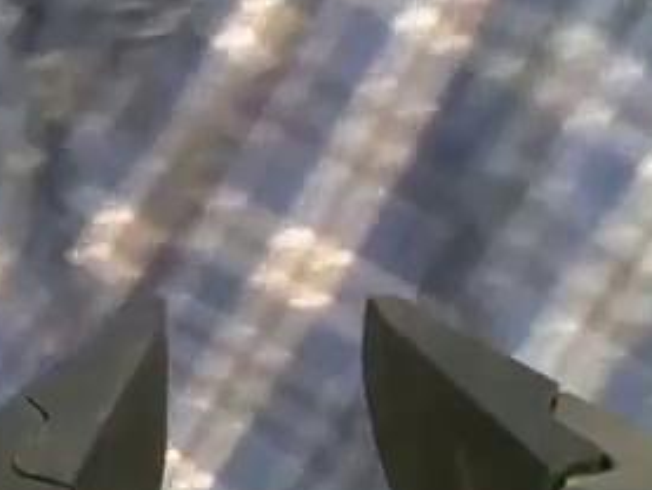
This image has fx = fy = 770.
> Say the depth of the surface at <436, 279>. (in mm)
298 millimeters
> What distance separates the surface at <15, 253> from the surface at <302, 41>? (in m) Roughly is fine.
0.17 meters
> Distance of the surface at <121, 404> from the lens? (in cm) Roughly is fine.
7 centimeters
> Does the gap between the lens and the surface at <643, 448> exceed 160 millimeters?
nope
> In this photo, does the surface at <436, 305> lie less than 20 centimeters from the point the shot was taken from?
nope
